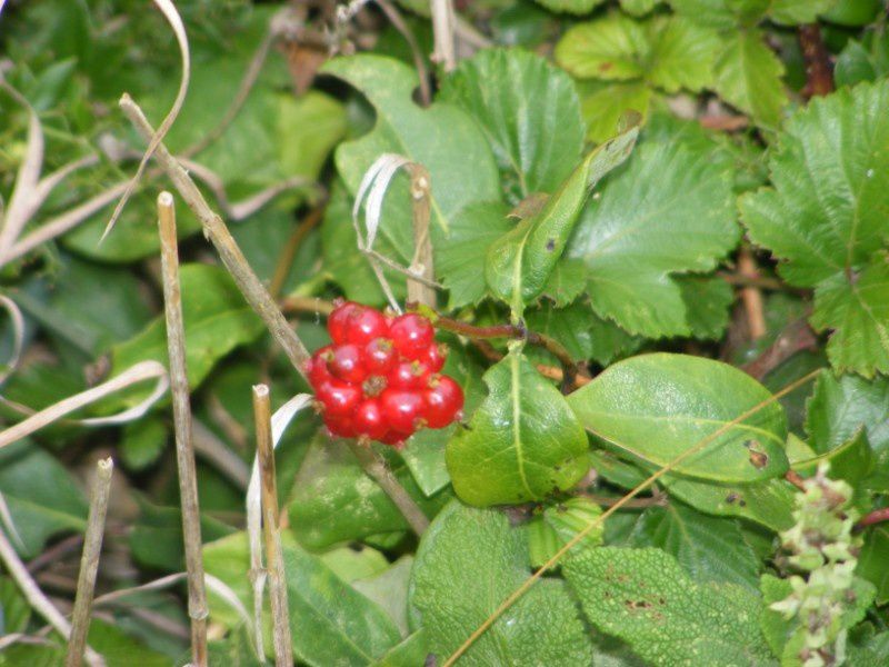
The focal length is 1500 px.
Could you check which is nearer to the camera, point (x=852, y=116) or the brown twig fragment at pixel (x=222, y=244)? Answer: brown twig fragment at pixel (x=222, y=244)
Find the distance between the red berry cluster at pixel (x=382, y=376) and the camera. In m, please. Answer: 0.315
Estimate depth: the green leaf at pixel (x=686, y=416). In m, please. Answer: 0.332
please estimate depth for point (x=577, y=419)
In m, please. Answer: 0.324
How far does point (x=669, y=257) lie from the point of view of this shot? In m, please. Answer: 0.362
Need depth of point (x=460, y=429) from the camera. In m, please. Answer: 0.325
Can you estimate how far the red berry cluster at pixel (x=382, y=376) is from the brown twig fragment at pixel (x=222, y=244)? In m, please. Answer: 0.043
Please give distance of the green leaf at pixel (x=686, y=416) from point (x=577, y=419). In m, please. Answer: 0.026
